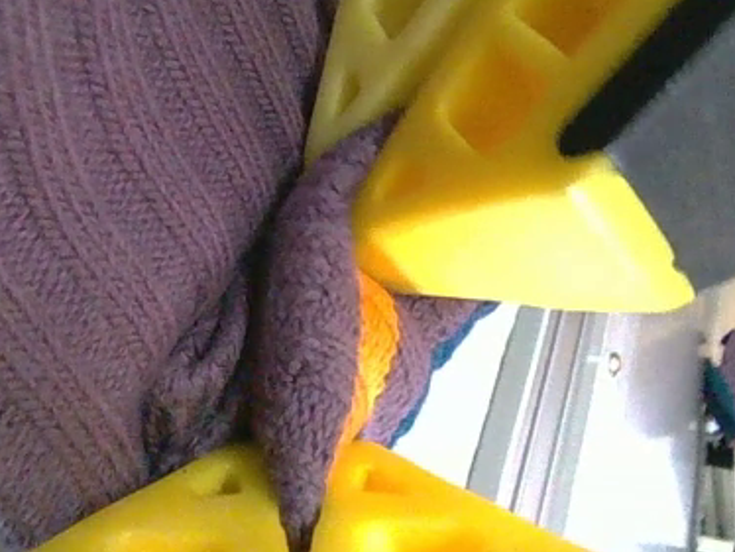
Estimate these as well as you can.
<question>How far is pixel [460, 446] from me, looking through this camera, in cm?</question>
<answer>About 19.5 cm from the camera.</answer>
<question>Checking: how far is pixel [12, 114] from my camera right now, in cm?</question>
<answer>The depth is 6.7 cm.</answer>
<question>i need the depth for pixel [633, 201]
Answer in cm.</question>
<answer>It's roughly 7.2 cm from the lens.</answer>
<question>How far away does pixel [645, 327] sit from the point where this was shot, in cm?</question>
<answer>I'd say 43.9 cm.</answer>
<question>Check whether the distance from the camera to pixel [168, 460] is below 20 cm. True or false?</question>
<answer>true</answer>
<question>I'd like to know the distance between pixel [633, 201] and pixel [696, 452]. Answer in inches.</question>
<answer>Best guess: 28.4 in.</answer>
